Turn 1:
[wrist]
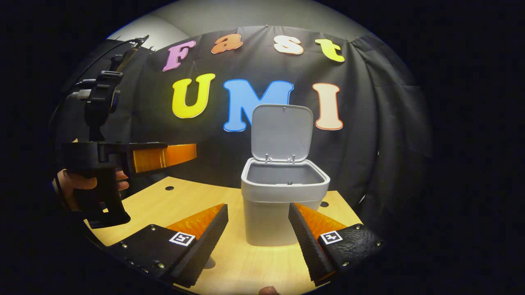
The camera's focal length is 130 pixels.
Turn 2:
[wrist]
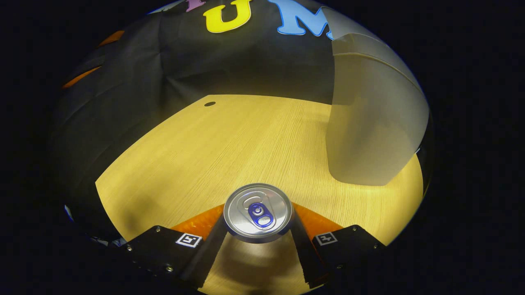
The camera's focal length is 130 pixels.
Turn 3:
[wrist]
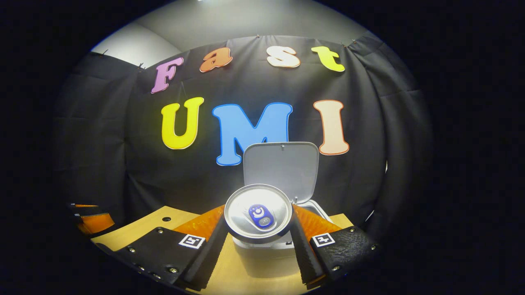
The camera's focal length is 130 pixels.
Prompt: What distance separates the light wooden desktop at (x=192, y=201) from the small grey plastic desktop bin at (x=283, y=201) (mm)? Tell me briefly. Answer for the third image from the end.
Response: The distance is about 472 mm.

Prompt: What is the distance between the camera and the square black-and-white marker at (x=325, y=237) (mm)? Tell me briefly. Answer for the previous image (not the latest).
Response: Roughly 60 mm from the viewpoint.

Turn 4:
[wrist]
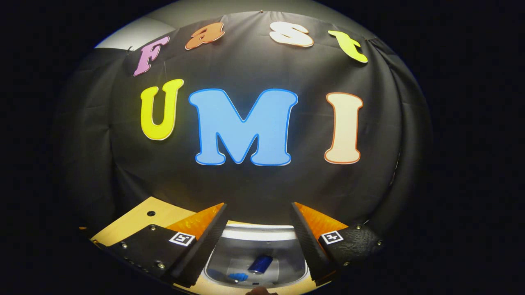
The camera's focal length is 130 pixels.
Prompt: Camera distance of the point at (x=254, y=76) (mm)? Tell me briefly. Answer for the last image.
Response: It's 368 mm away.

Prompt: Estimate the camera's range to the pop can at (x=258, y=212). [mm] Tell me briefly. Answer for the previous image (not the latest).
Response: Close to 117 mm.

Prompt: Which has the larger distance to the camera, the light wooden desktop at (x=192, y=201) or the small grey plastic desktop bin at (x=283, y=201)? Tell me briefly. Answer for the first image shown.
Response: I think the light wooden desktop.

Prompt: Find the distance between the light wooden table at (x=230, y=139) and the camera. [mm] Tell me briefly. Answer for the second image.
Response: It's about 323 mm away.

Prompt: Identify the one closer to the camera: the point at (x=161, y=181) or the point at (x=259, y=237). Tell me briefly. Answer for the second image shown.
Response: The point at (x=259, y=237) is nearer the lens.

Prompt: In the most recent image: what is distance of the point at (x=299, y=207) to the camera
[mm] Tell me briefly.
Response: About 134 mm.

